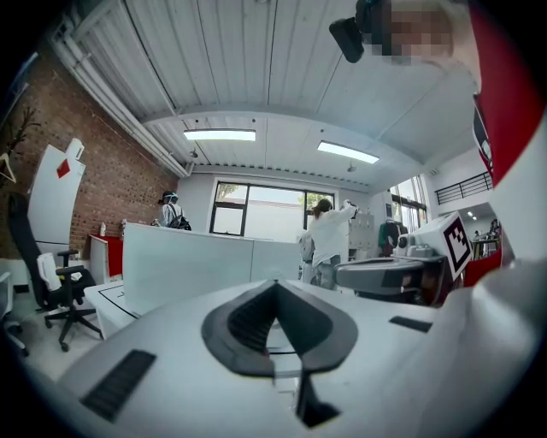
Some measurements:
Q: What is the Euclidean distance between the partition panel near <188, 265> and point <205, 205>? Round it.
A: 3.3 m
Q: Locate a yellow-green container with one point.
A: I don't see a yellow-green container.
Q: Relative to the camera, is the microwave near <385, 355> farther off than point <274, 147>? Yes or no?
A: I don't see any microwave in this image.
